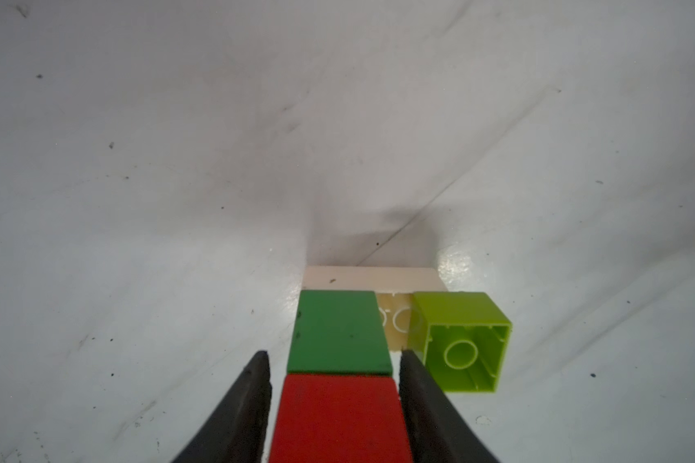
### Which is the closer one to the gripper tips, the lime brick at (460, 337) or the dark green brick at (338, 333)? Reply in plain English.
The dark green brick, it's closer.

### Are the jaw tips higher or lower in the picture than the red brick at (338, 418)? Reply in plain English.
The jaw tips are higher in the picture.

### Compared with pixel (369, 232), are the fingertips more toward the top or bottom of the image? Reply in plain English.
The fingertips are nearer the bottom of the image than pixel (369, 232).

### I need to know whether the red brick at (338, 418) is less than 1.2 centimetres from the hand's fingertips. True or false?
false

